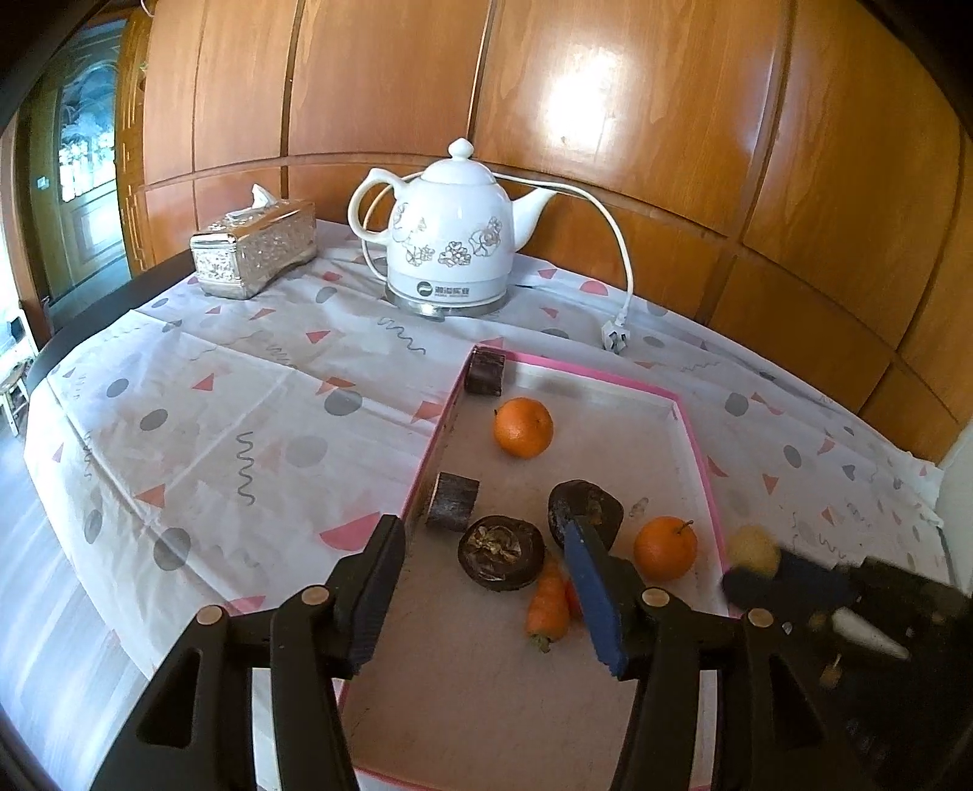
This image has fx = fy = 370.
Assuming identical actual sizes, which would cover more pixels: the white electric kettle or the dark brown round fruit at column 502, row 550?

The dark brown round fruit

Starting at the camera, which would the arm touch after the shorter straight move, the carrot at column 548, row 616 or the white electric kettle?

The carrot

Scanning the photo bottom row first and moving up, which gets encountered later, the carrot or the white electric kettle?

The white electric kettle

